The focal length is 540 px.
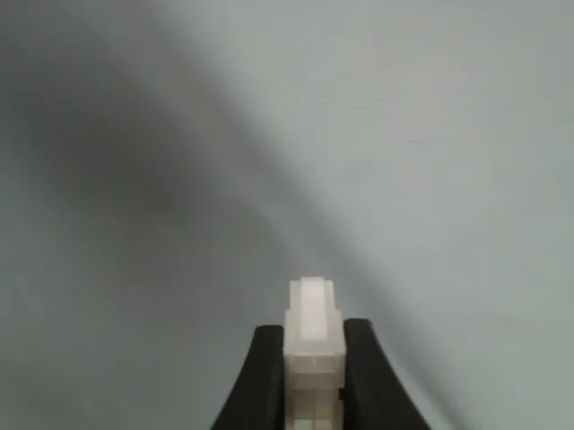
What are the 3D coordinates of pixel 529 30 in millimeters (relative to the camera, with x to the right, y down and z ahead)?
(77, -58, 175)

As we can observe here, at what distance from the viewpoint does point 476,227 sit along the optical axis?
19.7 centimetres

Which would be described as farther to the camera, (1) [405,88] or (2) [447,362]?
(2) [447,362]

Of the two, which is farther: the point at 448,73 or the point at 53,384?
the point at 53,384

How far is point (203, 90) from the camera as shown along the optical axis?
0.552 feet

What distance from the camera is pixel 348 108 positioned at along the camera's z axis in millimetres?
176

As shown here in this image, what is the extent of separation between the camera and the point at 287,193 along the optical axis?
183mm

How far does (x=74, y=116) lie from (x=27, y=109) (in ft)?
0.044

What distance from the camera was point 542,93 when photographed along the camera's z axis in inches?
7.18

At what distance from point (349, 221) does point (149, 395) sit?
0.323 feet

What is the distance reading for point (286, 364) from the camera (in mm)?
103

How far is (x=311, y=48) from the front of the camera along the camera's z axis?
168 mm

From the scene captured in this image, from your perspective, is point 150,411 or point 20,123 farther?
point 150,411

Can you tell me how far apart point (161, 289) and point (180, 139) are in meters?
0.054

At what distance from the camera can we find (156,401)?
0.673 ft

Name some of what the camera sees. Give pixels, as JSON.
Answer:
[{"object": "white terminal", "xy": [311, 336]}]

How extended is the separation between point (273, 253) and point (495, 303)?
0.089 metres

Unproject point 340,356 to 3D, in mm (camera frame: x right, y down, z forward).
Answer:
(10, 26, 102)
